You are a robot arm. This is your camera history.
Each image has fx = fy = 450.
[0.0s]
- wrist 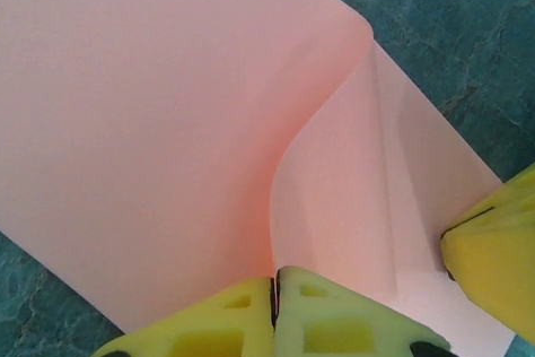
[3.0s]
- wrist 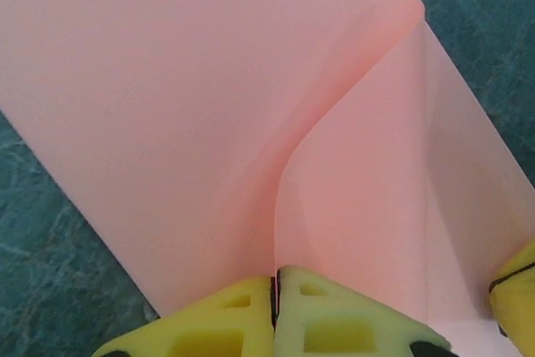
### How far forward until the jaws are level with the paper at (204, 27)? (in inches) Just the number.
1.1

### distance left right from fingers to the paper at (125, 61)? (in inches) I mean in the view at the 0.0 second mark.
1.4 left

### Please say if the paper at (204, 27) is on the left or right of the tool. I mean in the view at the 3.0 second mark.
left

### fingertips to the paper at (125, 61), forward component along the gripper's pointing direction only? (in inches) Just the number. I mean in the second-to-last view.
1.1

